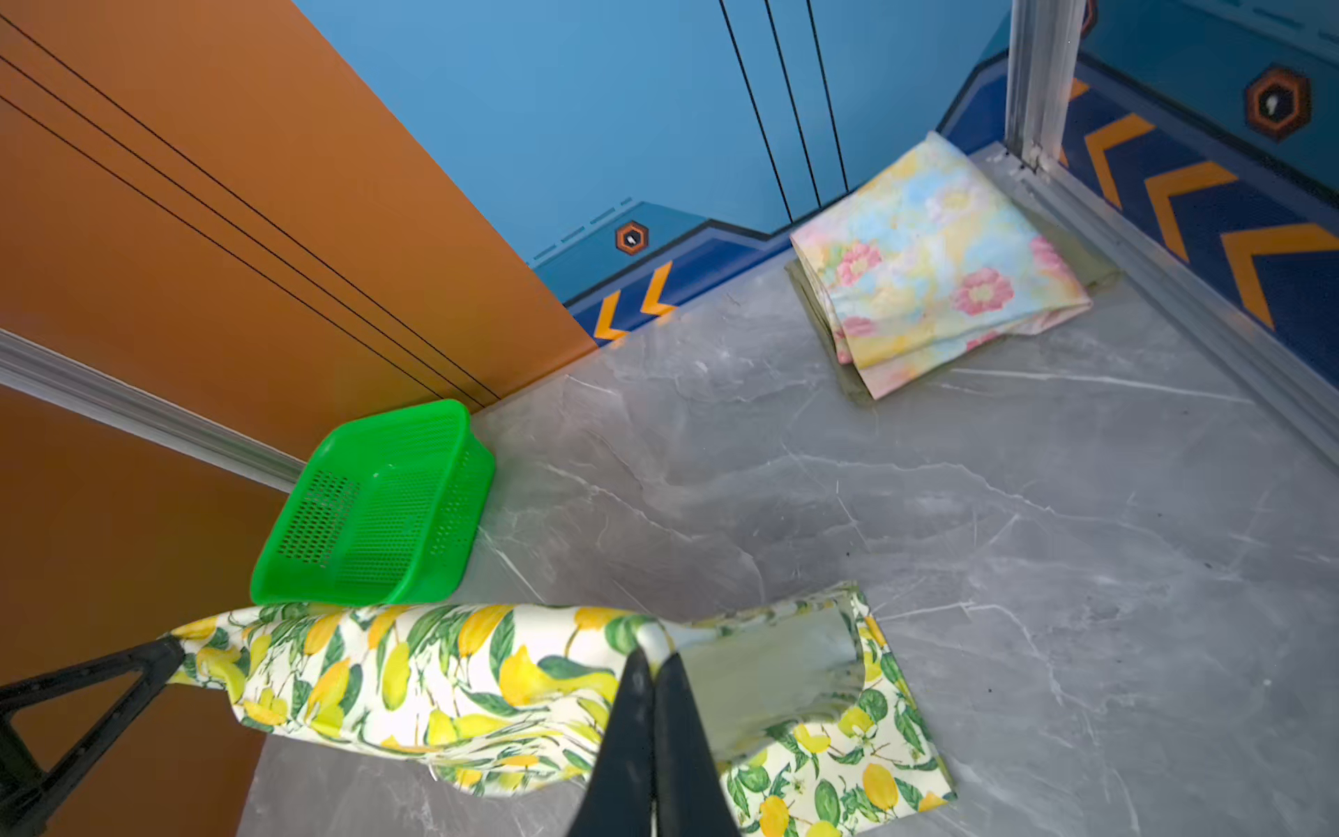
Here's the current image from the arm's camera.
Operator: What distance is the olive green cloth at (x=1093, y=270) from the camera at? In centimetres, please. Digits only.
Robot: 40.2
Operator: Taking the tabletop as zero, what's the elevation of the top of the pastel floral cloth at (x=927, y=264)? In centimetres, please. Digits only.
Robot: 7.4
